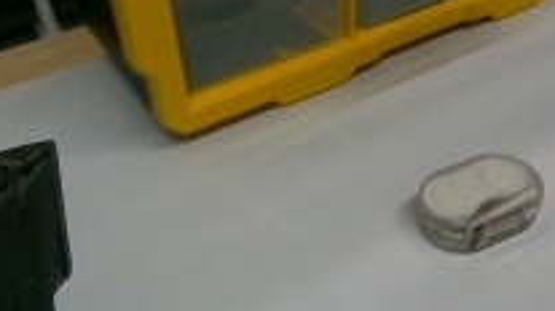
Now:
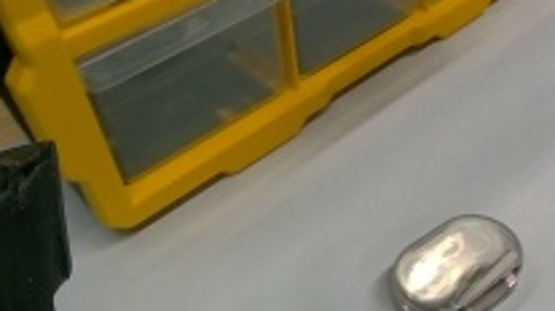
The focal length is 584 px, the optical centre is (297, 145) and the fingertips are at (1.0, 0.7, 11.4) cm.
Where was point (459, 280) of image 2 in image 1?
[480, 203]
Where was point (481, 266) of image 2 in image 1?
[502, 196]
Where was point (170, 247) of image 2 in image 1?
[218, 156]
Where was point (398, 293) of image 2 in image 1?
[422, 209]
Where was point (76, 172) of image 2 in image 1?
[147, 66]
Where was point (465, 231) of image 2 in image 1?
[491, 166]
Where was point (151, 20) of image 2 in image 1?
out of view
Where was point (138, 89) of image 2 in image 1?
[209, 22]
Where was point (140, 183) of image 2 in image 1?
[201, 95]
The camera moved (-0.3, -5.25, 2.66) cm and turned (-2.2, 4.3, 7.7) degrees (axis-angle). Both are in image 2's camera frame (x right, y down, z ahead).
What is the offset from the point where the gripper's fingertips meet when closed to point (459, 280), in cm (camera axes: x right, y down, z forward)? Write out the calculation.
In image 1: (480, 203)
Lens distortion: small
Without the rotation = (480, 203) rotated by (2.2, -4.3, -7.7) degrees = (437, 158)
Shift in y = 158 - 280 = -122 px
Pixels from centre = 158 - 145 = 13 px
Depth = (focal length * move down - pixels from centre * move ahead) / shift = (584 * (-5.25) - 13 * 2.66) / (-122) = (-3066 - 34.58) / (-122) = -3100.58 / (-122) = 25.4 cm
Right of the camera = (x - centre x) * depth / focal length = (459 - 297) * 25.4 / 584 = 7.0 cm
Down from the camera = (y - centre y) * depth / focal length = (280 - 145) * 25.4 / 584 = 5.9 cm
Offset = (right, down, depth) - fingertips = (7.0, 5.9, 25.4) - (1.0, 0.7, 11.4) = (6.0, 5.2, 14.0) cm
If I closed now, would that point be between the fingertips? no
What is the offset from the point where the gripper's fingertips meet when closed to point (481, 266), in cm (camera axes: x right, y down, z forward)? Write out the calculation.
In image 1: (502, 196)
Lens distortion: small
Without the rotation = (502, 196) rotated by (2.2, -4.3, -7.7) degrees = (457, 148)
Shift in y = 148 - 266 = -118 px
Pixels from centre = 148 - 145 = 3 px
Depth = (focal length * move down - pixels from centre * move ahead) / shift = (584 * (-5.25) - 3 * 2.66) / (-118) = (-3066 - 7.98) / (-118) = -3073.98 / (-118) = 26.1 cm
Right of the camera = (x - centre x) * depth / focal length = (481 - 297) * 26.1 / 584 = 8.2 cm
Down from the camera = (y - centre y) * depth / focal length = (266 - 145) * 26.1 / 584 = 5.4 cm
Offset = (right, down, depth) - fingertips = (8.2, 5.4, 26.1) - (1.0, 0.7, 11.4) = (7.2, 4.7, 14.7) cm
If I closed now, would that point be between the fingertips? no
